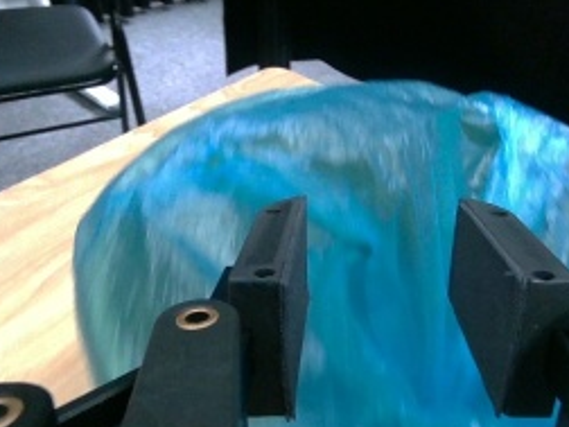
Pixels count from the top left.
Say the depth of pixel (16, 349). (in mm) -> About 361 millimeters from the camera.
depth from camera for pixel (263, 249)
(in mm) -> It's roughly 86 millimeters from the lens.
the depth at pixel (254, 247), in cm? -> Looks like 8.7 centimeters.
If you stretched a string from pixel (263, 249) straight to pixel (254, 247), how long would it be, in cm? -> Around 0.2 centimeters.
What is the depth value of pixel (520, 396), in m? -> Somewhere near 0.075 meters.
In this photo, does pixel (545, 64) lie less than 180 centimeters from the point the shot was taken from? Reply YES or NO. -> YES.
